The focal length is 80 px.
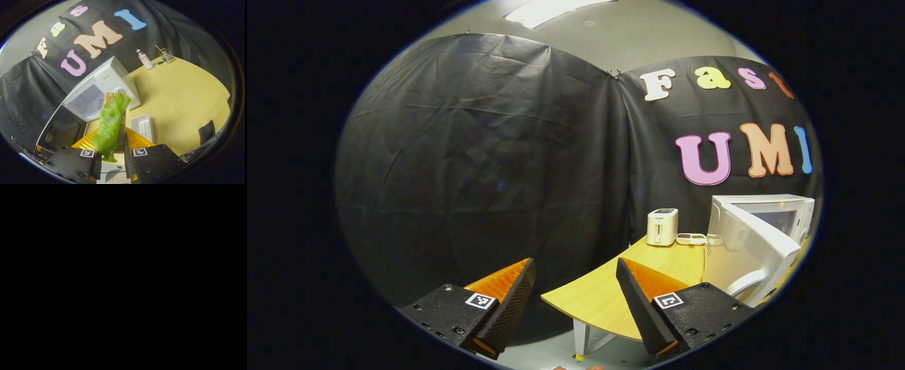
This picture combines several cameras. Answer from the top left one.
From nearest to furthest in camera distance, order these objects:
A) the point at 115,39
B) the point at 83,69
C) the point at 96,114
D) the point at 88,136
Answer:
the point at 88,136 < the point at 96,114 < the point at 115,39 < the point at 83,69

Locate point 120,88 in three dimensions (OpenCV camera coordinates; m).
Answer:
(-0.009, -0.015, 0.318)

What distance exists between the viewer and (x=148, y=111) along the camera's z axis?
0.33 meters

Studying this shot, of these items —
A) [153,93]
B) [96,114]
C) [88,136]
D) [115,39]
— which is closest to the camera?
[88,136]

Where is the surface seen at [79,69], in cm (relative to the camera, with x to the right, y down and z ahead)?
(-42.7, -26.6, 72.4)

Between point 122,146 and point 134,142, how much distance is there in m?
0.02

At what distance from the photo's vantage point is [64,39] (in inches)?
19.19

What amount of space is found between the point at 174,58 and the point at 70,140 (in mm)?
944

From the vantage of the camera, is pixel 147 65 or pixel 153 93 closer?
pixel 153 93

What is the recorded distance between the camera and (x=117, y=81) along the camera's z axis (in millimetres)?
300

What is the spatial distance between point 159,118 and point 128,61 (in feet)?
1.92

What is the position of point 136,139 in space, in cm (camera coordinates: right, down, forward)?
(2.2, 7.2, 9.4)

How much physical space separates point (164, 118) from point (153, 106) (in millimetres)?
88

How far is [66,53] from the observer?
0.59 m

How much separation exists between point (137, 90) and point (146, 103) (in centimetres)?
14.5

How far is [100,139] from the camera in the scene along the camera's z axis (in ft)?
0.25

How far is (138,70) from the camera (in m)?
0.70

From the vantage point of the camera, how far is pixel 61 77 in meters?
0.79

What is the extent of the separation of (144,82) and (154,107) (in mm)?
241

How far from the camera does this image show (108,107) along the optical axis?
0.11m

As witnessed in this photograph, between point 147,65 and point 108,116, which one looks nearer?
point 108,116

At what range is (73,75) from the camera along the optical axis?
0.78m

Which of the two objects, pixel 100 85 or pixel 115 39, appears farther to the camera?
pixel 115 39
